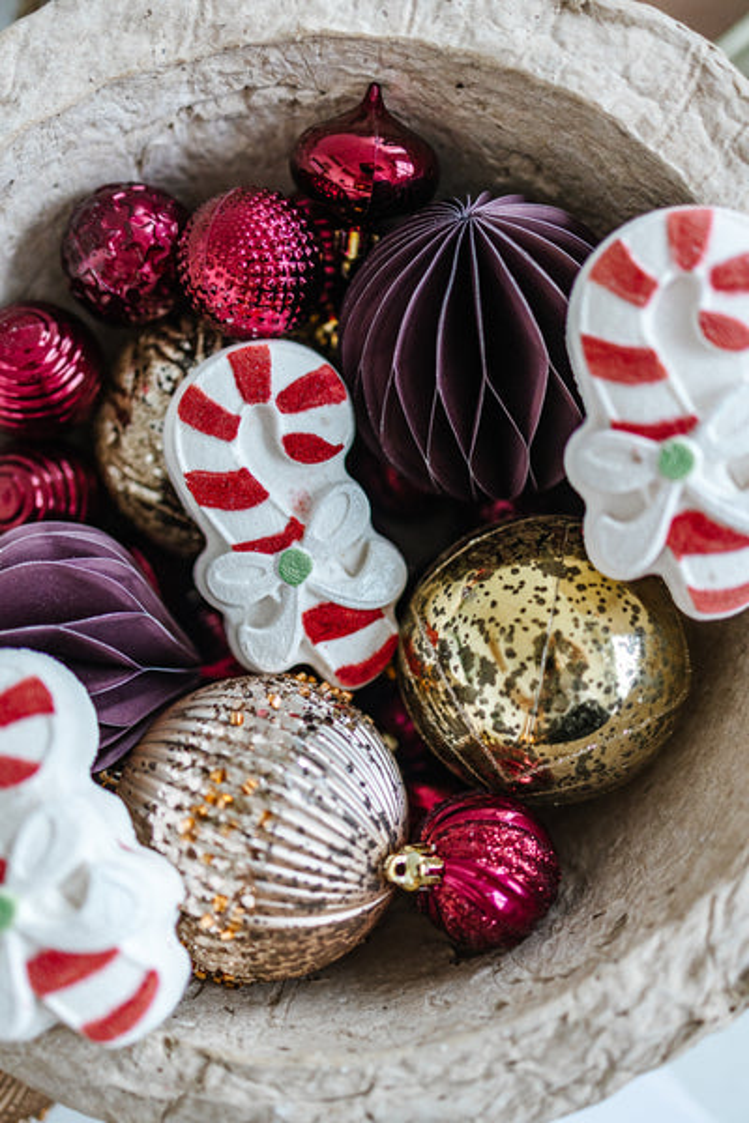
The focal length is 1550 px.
Q: Please compute the straight-line distance between the purple paper fan ornament at [469, 347] and the speckled gold ornament at [270, 822]. In mm, please.
A: 142 mm
Q: Find the depth of the pink textured ornament at [480, 871]. In mm, please.
A: 411 mm
Q: What depth does the camera see the white painted ornament at [281, 513] at (mm)?
A: 444 mm
